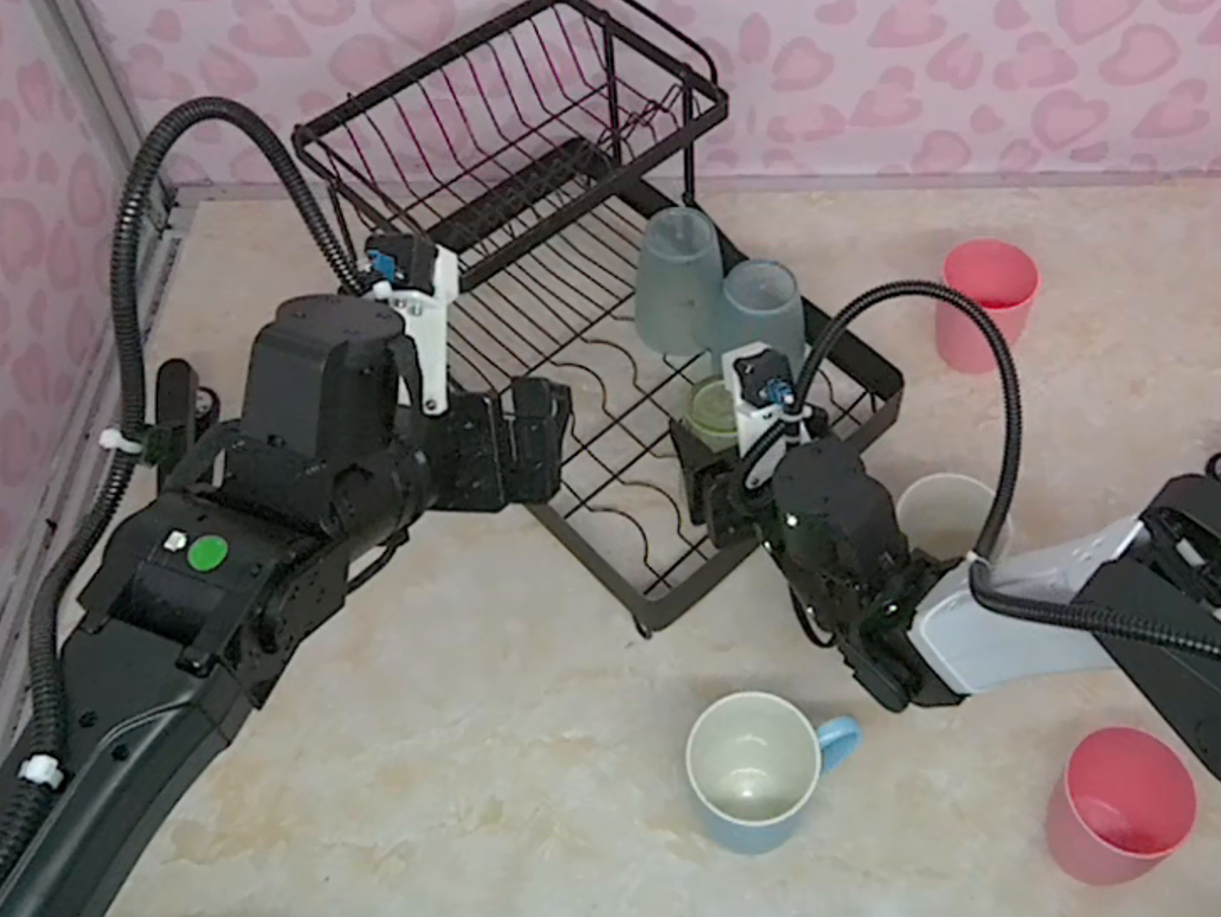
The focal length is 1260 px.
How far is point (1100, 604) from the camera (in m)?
0.544
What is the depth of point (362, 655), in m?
0.934
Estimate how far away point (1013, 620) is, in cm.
64.8
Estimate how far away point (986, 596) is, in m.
0.672
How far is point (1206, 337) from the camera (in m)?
1.113
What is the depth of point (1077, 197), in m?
1.229
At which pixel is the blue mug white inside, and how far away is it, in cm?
(755, 759), 87.6 cm
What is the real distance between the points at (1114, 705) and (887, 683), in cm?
25.7
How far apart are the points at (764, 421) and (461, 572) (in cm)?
30.7
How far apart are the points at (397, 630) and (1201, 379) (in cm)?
70.0
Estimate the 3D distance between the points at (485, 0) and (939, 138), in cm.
45.4
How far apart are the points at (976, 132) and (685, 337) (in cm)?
37.2
